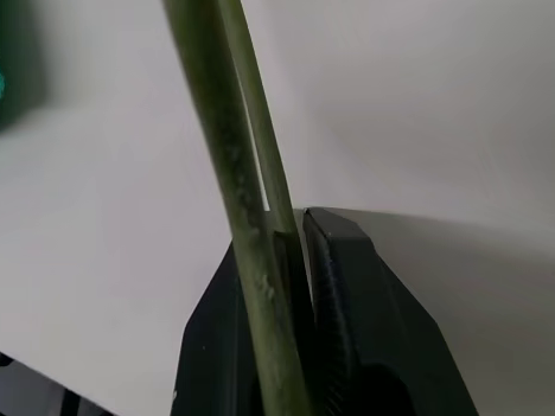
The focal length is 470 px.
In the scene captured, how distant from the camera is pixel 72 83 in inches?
5.67

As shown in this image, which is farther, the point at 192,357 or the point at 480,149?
the point at 480,149

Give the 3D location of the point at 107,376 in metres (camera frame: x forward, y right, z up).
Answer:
(0.139, -0.051, -0.050)

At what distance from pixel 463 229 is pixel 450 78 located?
1.19 inches

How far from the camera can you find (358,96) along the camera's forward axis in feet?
0.332

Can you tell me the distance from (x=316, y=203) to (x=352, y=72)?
1.17 inches

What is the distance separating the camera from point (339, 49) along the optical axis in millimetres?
102

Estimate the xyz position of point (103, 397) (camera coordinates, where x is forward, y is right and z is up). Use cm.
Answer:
(14.0, -5.2, -5.7)

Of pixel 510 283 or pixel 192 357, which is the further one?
pixel 510 283

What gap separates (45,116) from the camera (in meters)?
0.149

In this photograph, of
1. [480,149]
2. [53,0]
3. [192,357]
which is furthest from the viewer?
[53,0]

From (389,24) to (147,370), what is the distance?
10.9cm

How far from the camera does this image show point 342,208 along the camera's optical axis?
0.344 feet

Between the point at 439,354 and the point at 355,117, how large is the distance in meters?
0.054

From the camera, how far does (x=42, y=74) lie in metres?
0.149

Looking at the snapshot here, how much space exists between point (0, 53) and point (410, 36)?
0.462ft

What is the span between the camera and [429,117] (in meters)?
0.097

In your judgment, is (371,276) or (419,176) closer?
(371,276)

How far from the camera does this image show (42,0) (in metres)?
0.149

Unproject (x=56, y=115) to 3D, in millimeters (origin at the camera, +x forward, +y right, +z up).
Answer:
(147, -73, 30)

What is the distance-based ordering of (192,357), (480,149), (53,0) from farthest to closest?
(53,0) → (480,149) → (192,357)

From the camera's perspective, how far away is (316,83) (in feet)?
0.340
